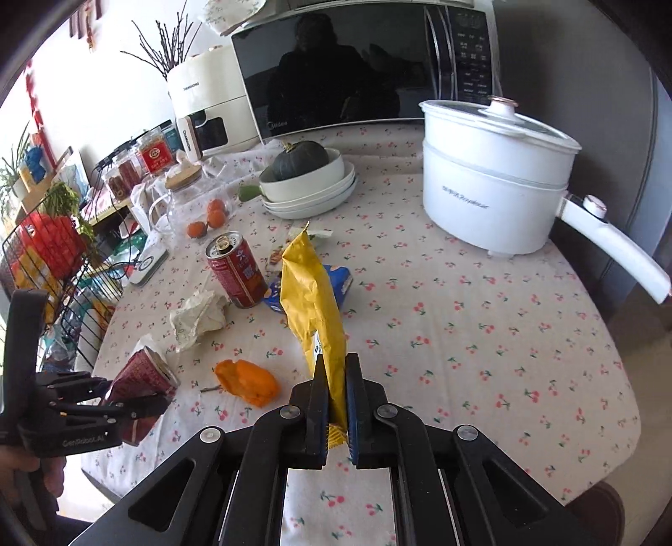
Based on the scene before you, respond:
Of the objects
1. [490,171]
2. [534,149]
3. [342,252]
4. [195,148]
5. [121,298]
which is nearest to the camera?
[534,149]

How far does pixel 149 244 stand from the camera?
48.9 cm

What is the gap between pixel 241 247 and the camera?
264mm

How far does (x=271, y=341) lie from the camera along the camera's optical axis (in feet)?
0.895

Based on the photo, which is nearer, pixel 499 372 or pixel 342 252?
pixel 499 372

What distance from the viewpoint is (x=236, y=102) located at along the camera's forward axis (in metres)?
0.425

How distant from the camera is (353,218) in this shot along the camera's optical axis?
390 millimetres

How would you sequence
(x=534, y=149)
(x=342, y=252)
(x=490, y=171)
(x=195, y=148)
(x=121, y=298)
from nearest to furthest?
(x=534, y=149) → (x=490, y=171) → (x=342, y=252) → (x=121, y=298) → (x=195, y=148)

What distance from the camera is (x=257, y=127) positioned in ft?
1.286

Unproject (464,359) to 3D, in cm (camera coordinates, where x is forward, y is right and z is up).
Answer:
(21.4, 11.7, -5.9)

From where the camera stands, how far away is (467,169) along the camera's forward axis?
0.240 meters

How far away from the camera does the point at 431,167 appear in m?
0.299

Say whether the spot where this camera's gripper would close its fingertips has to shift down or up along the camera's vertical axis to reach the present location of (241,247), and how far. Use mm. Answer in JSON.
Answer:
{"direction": "up", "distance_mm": 89}

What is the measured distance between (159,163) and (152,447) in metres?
0.710

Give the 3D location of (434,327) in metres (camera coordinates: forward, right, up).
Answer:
(0.244, 0.097, -0.032)

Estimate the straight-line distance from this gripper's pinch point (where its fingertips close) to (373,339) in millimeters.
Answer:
121

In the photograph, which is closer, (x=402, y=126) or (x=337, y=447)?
(x=337, y=447)

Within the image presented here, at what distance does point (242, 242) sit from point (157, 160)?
580 mm

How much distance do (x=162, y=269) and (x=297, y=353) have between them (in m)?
0.342

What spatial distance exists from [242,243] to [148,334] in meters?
0.188

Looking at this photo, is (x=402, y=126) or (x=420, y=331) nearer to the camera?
(x=420, y=331)

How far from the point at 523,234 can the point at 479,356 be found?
6.82 inches

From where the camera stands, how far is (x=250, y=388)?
0.216m

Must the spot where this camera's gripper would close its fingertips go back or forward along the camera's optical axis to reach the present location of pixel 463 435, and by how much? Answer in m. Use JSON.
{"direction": "back", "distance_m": 0.070}

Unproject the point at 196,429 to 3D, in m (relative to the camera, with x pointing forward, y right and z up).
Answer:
(0.211, -0.145, -0.138)

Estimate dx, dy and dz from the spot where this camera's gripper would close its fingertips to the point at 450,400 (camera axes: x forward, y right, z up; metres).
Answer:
(0.062, 0.094, -0.052)

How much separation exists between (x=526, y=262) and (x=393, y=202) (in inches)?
9.35
